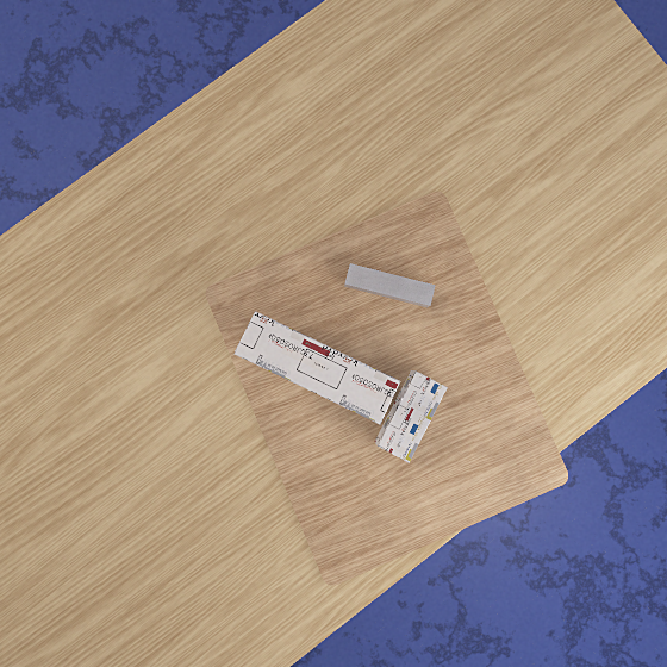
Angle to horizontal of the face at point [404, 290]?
around 0°
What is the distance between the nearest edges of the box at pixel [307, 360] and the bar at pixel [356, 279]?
around 81mm
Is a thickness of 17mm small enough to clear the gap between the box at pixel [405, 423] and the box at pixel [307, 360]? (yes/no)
yes
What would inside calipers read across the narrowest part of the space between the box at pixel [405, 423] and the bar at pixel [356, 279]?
around 81mm
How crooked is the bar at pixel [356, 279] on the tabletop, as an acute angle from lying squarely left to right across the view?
around 14°
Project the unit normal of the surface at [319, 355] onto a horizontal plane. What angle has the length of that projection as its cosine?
around 90°
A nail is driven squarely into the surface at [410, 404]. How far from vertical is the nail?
around 0°
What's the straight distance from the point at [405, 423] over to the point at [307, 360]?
around 204mm
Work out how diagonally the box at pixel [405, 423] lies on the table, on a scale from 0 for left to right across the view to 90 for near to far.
around 62°
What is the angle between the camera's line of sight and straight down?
around 3°
